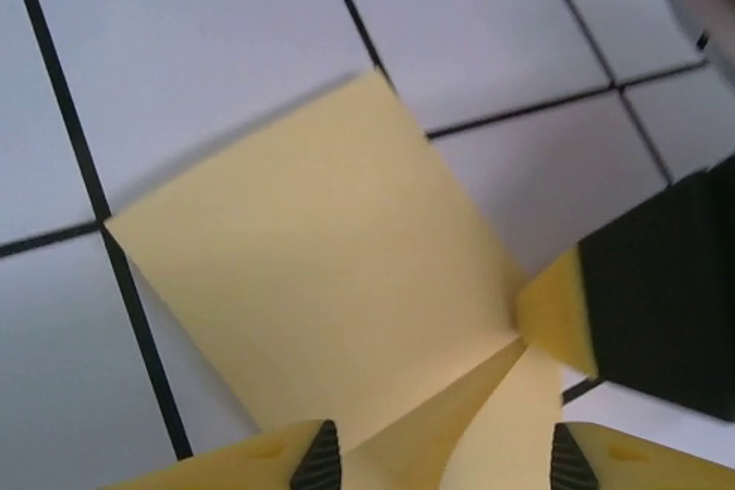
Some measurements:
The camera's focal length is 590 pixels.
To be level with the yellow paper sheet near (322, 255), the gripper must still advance 91 millimetres.
